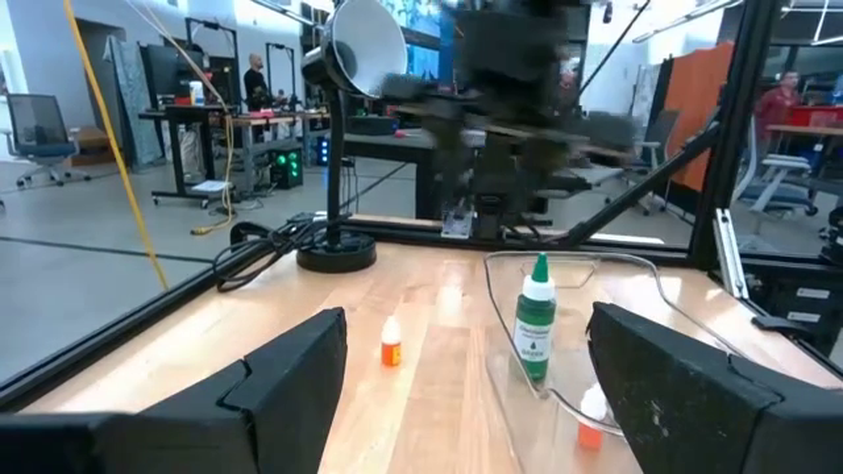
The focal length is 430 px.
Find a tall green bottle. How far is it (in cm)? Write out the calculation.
Location: (535, 323)
Edges: (516, 317), (553, 322)
Size in the image = √((553 - 516)² + (322 - 317)²) = 37 px
Physical size ≈ 3.3 cm
Depth = focal length × physical size / size in the image = 430 × 3.3 / 37 = 38.4 cm
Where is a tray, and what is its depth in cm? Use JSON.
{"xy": [569, 358], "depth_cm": 45.1}
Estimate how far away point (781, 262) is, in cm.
70.8
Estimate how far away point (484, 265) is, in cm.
70.1
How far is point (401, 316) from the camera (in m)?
0.526
